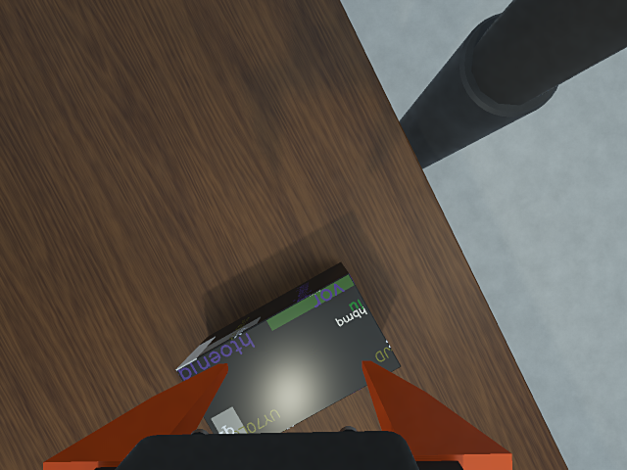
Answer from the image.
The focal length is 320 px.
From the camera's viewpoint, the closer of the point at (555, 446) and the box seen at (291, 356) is the box seen at (291, 356).
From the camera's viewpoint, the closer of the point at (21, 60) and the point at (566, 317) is the point at (21, 60).
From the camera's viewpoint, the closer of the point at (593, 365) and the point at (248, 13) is the point at (248, 13).
